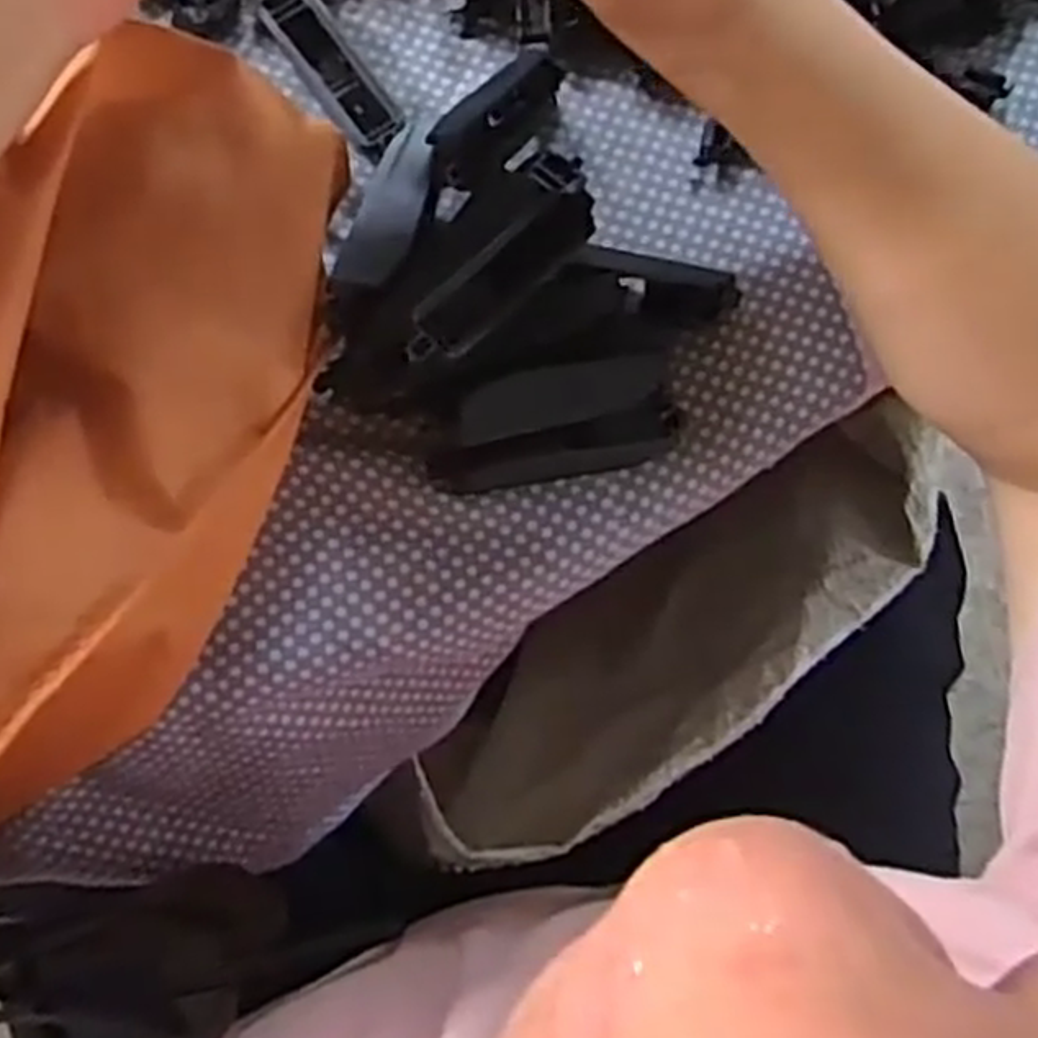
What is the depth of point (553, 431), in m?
0.332
